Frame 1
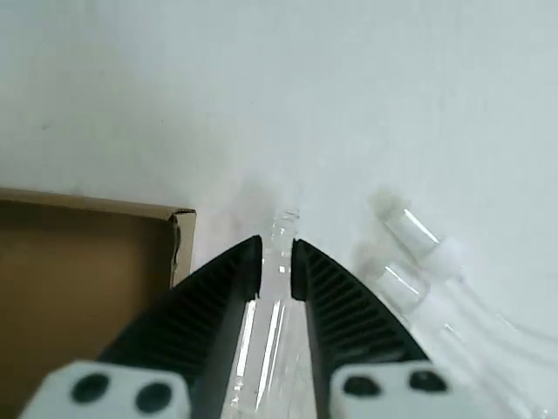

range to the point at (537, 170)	22.8 cm.
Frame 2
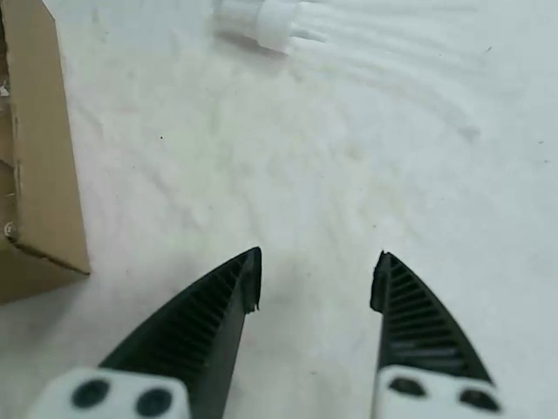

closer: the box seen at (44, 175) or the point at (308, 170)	The box seen at (44, 175).
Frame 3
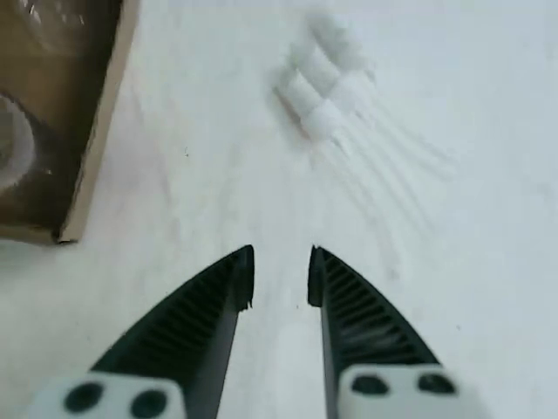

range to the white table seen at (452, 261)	27.7 cm.
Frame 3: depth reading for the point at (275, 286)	24.1 cm.
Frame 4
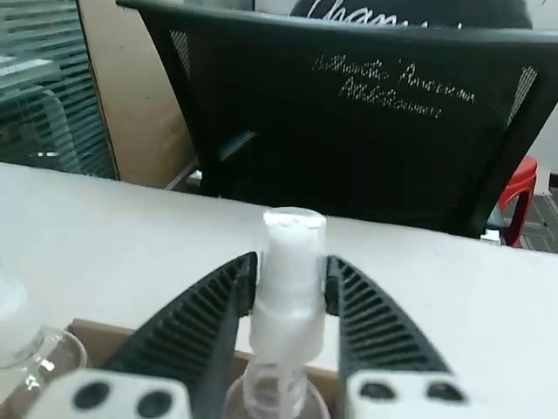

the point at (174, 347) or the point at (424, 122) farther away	The point at (424, 122).
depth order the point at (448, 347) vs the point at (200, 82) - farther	The point at (200, 82).
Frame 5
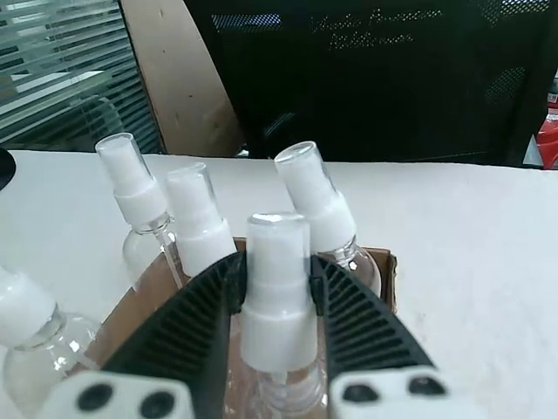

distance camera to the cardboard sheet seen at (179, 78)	113.5 cm.
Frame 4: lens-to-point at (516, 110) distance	42.0 cm.
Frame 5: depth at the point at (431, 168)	44.8 cm.
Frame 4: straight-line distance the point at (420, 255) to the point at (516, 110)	19.8 cm.
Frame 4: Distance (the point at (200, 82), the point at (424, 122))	27.6 cm.
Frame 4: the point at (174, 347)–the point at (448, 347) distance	25.0 cm.
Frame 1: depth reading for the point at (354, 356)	8.8 cm.
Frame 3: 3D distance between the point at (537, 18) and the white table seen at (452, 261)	22.6 cm.
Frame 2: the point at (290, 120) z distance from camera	20.0 cm.
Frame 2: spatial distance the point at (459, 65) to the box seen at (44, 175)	20.7 cm.
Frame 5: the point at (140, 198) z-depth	19.4 cm.
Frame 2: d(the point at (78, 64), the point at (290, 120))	11.8 cm.
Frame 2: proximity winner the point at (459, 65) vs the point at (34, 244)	The point at (34, 244).
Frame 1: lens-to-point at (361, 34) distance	23.0 cm.
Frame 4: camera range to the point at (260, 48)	43.4 cm.
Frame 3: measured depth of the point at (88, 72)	22.8 cm.
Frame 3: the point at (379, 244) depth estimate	26.5 cm.
